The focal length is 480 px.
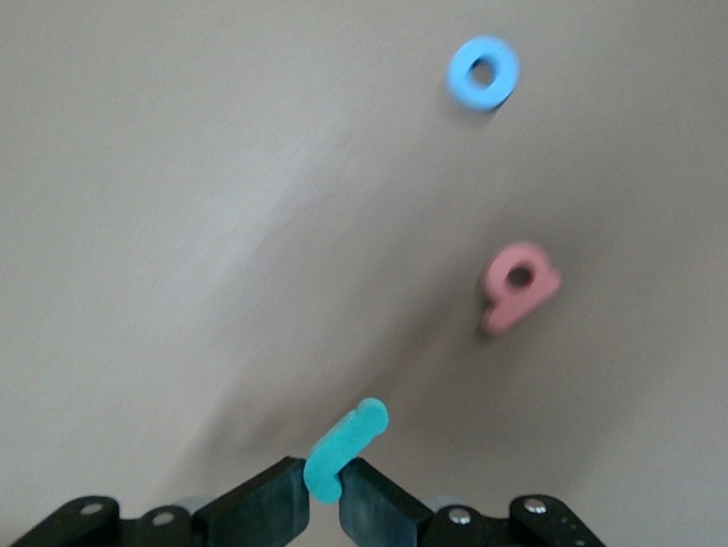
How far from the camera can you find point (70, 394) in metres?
0.19

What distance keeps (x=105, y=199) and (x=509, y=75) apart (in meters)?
0.16

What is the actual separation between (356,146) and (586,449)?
0.15m

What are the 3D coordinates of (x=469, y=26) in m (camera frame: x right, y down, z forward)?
(0.040, -0.094, 0.187)

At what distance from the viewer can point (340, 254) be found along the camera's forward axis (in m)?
0.19

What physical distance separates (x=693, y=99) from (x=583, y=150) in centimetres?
4.8

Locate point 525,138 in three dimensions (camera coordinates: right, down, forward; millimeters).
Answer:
(63, -52, 191)

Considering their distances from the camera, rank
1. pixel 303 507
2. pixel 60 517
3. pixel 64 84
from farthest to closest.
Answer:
1. pixel 64 84
2. pixel 303 507
3. pixel 60 517

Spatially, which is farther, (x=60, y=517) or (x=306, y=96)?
(x=306, y=96)

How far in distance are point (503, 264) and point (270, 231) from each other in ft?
0.30

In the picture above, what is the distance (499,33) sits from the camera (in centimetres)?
18.8

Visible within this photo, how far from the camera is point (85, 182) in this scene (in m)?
0.18

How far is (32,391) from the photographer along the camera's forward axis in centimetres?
18.6

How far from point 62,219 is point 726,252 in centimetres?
26.4

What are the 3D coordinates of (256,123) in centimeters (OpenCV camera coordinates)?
(-4.1, -5.7, 18.5)

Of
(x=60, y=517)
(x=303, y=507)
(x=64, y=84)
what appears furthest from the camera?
(x=64, y=84)

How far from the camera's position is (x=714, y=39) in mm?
193

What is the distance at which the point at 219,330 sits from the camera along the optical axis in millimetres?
188

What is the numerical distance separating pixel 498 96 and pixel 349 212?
7.1cm

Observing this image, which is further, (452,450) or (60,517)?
(452,450)

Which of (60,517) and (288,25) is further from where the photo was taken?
(288,25)

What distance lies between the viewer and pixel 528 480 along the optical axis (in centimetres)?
19.8

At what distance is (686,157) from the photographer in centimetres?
19.5
